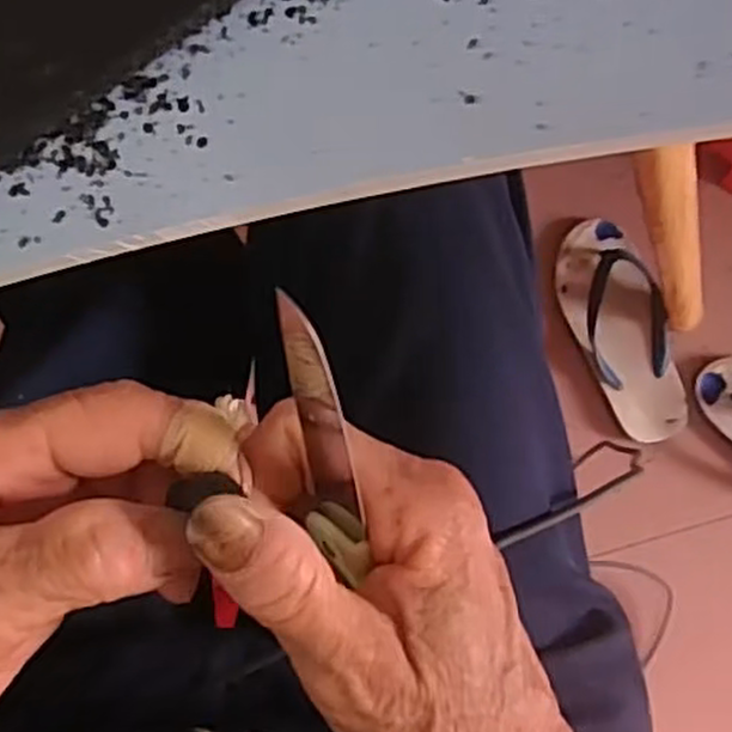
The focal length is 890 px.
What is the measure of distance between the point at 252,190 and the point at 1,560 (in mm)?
135

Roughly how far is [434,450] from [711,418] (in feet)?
2.092

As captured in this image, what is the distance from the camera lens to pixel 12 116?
27.6cm

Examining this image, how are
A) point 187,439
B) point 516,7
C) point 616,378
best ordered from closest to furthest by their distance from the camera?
point 187,439, point 516,7, point 616,378

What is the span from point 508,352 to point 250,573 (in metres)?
0.228

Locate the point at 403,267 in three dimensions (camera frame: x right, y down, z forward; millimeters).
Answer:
(16, -43, 390)

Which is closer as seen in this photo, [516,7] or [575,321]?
[516,7]

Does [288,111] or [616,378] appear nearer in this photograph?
[288,111]

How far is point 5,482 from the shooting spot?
0.673 feet

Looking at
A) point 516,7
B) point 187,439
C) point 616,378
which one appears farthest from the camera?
point 616,378

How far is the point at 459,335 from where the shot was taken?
0.387 meters

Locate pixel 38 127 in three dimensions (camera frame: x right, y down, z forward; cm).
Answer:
(-10.2, -7.4, 27.6)

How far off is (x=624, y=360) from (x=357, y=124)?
731 mm

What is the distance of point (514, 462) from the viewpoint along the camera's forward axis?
39.2 centimetres

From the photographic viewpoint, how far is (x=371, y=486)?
213mm

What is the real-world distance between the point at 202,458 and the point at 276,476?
0.020 m

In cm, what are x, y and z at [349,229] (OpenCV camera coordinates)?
(-0.8, -6.1, 40.0)

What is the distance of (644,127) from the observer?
259mm

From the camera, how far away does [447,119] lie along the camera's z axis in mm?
267

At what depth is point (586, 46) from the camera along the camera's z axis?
0.264 metres

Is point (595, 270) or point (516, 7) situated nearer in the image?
point (516, 7)

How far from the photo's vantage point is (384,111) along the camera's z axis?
0.270 metres

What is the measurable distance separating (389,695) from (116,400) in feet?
0.307
